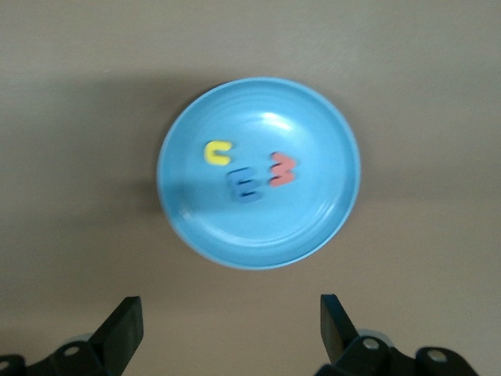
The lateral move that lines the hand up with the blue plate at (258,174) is 0.019m to the right.
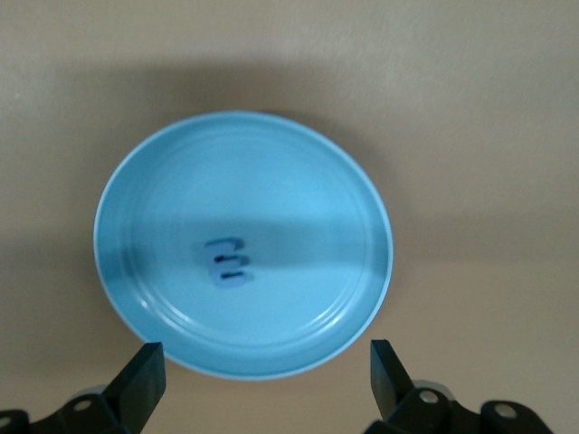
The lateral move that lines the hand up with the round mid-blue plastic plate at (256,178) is 0.011m to the left.
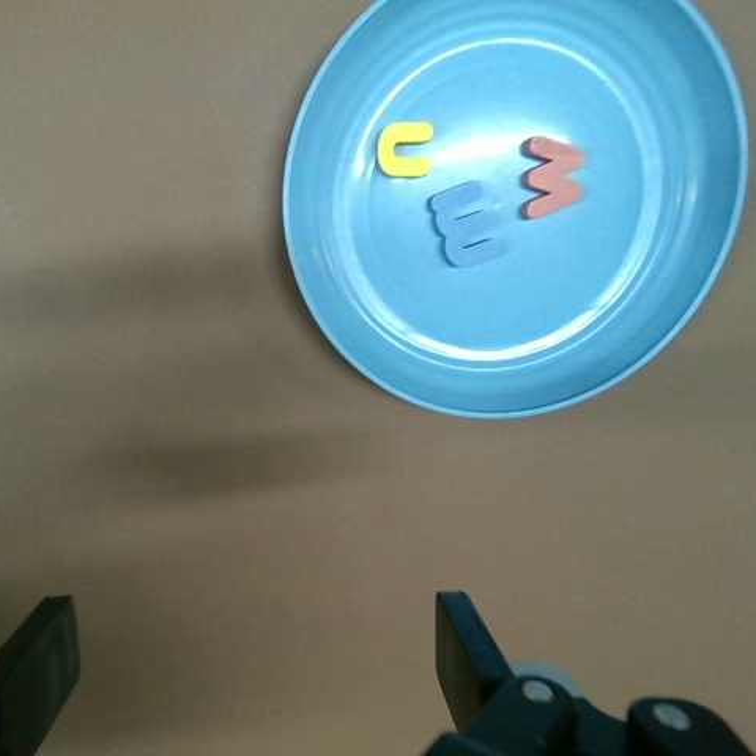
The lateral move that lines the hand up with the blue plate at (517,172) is 0.112m to the right.
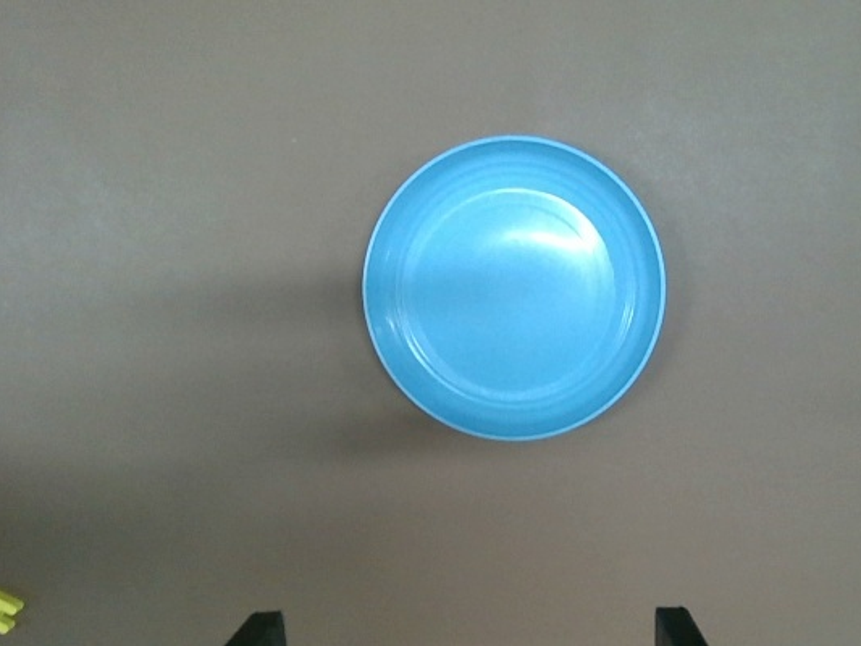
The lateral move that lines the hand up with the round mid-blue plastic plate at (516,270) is 0.015m to the right.
